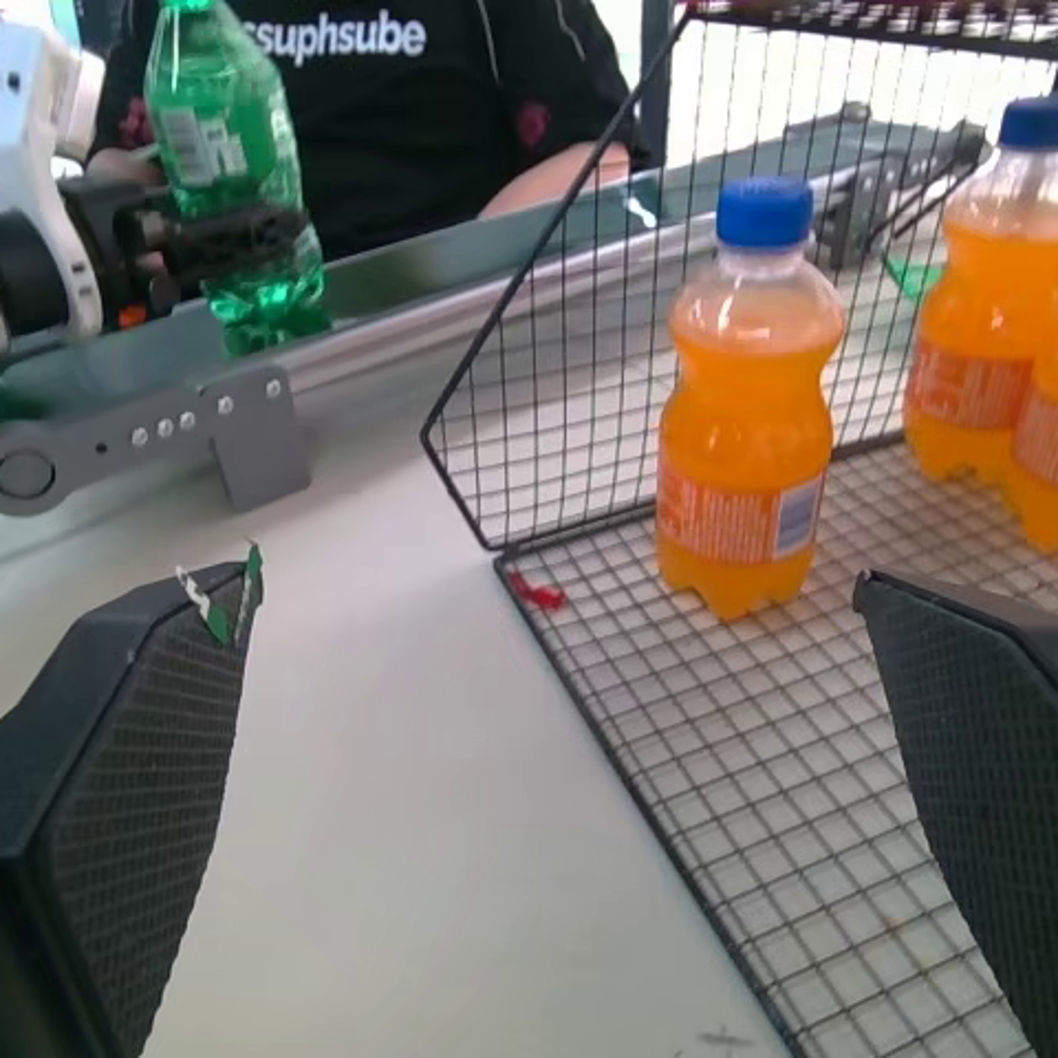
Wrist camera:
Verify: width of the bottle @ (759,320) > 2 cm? Yes.
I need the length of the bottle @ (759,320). 16.0 cm.
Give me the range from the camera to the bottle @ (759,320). 27.4 cm.
